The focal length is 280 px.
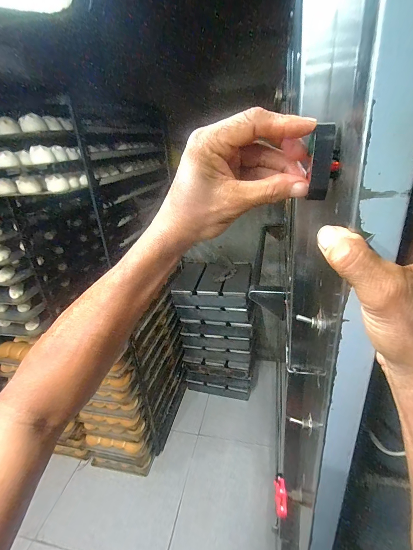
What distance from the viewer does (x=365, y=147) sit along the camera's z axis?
15.2cm

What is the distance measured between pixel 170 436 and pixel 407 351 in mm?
1630

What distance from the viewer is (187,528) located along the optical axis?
1162 mm

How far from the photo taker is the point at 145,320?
127.9 centimetres

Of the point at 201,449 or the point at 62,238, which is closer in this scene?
the point at 62,238

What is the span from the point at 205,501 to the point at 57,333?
138.0cm

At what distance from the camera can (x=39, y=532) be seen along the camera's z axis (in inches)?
46.09

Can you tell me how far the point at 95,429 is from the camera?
1306 mm

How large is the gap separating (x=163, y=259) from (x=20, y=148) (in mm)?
842

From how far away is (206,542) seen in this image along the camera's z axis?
112.1 centimetres

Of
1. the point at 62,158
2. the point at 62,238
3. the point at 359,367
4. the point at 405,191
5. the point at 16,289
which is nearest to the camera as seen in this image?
the point at 405,191

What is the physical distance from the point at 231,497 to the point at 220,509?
65 mm

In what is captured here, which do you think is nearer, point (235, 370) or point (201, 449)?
point (201, 449)

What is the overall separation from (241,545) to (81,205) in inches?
62.23

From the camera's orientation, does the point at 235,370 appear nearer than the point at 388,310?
No

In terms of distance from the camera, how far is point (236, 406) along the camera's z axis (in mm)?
1653

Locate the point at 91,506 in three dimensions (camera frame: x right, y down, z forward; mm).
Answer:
(-518, 1046, 1266)

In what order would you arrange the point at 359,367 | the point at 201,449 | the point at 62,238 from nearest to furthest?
the point at 359,367 → the point at 62,238 → the point at 201,449

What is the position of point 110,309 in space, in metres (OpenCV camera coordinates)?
(-0.089, 0.032, 0.259)

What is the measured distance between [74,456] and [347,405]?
166.6cm

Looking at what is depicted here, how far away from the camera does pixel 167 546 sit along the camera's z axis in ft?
3.655

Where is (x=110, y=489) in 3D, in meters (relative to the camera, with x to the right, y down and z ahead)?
(-0.455, 1.013, 1.325)

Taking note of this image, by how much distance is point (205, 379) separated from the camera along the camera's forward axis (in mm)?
1713
